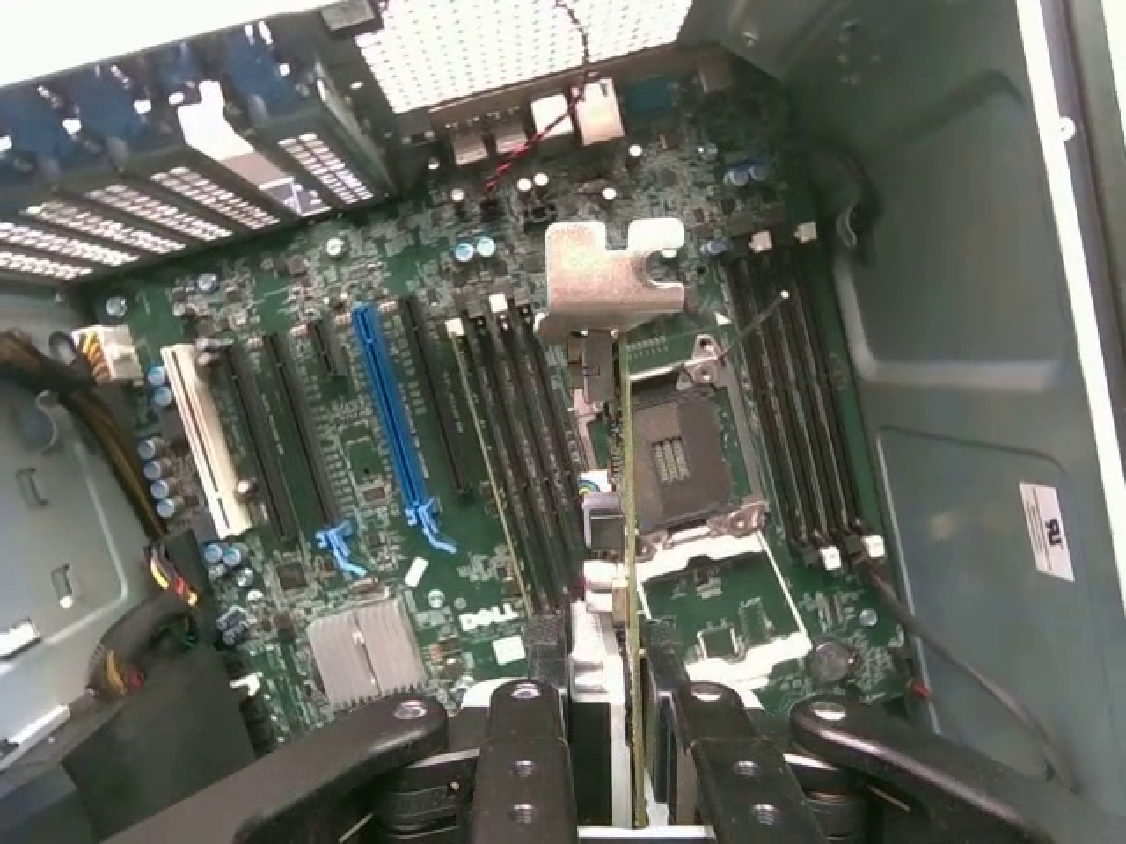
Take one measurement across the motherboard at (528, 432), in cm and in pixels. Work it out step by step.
Physical size ~ 31.8 cm
Edges: (158, 500), (850, 374)
Size in pixels = sqrt((850 - 158)**2 + (500 - 374)**2) = 703 px
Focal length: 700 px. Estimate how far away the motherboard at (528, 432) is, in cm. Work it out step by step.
Distance from the camera = focal length * physical size / size in pixels = 700 * 31.8 / 703 = 31.7 cm
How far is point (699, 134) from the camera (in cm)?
30.5
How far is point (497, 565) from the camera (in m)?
0.319
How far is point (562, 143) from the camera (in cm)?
28.7
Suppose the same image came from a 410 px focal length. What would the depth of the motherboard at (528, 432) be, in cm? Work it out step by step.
Distance from the camera = focal length * physical size / size in pixels = 410 * 31.8 / 703 = 18.5 cm
